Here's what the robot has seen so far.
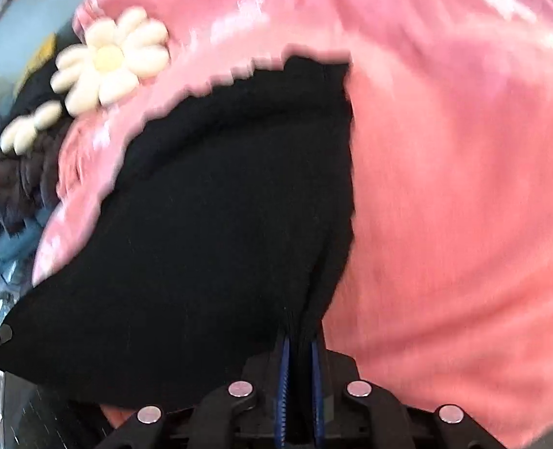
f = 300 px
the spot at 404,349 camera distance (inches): 7.6
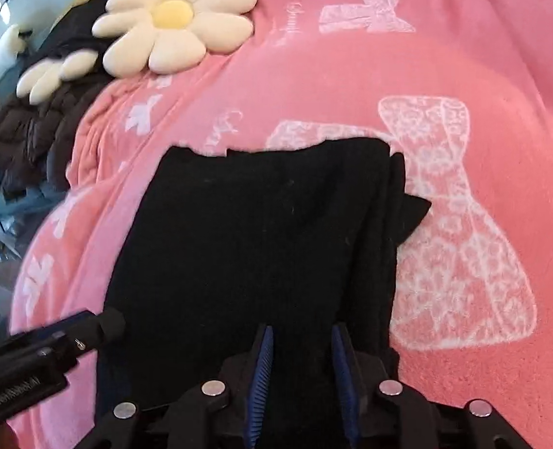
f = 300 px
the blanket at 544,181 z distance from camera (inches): 7.4
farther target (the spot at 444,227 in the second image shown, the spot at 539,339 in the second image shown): spot at 444,227 in the second image shown
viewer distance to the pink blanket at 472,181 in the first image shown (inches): 10.1
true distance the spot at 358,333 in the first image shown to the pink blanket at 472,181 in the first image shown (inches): 7.6
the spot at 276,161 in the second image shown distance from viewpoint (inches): 8.3
